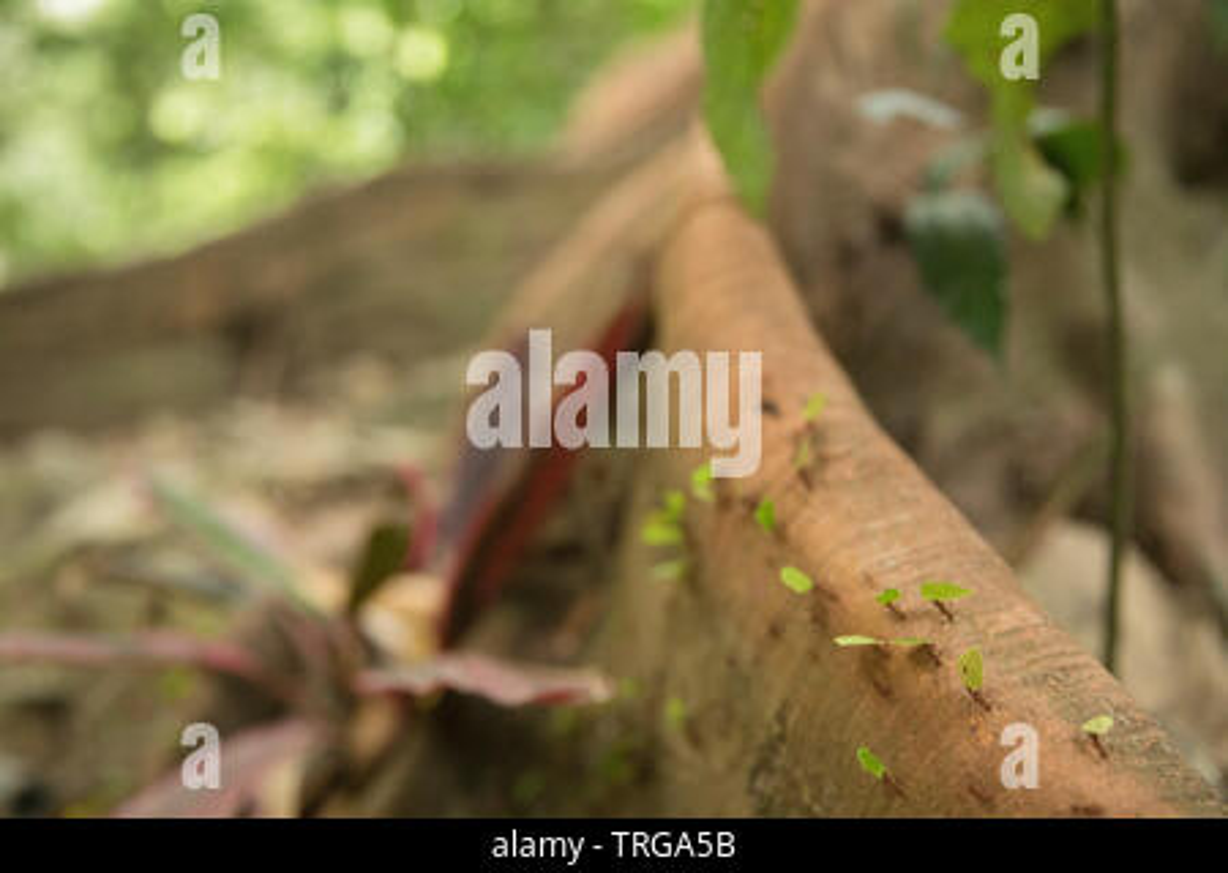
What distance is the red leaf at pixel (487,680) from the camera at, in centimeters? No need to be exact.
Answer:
100 cm
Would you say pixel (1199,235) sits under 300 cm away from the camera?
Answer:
yes
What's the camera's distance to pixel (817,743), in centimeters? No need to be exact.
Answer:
84 cm
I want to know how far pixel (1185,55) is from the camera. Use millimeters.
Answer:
1372 mm
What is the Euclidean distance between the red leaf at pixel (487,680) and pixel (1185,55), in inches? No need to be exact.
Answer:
30 in
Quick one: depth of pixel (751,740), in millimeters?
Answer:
907 mm
